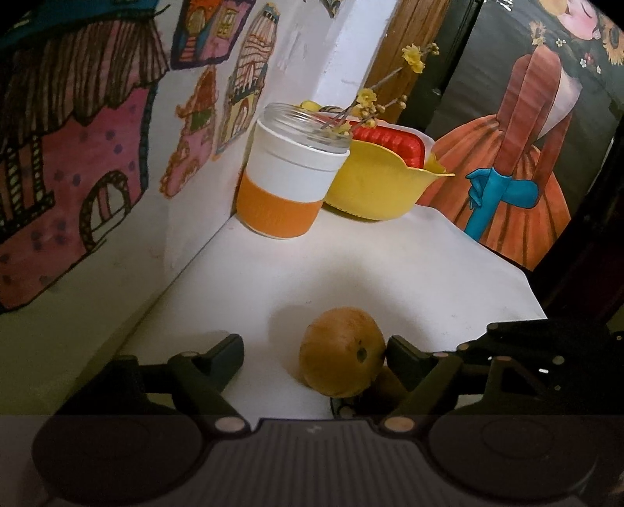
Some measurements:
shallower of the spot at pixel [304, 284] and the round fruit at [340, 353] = the round fruit at [340, 353]
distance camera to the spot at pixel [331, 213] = 34.4 centimetres
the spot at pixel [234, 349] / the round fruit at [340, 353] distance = 5.4 centimetres
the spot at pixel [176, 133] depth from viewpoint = 9.6 centimetres
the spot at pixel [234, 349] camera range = 14.1 centimetres
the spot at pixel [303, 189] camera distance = 23.3 centimetres
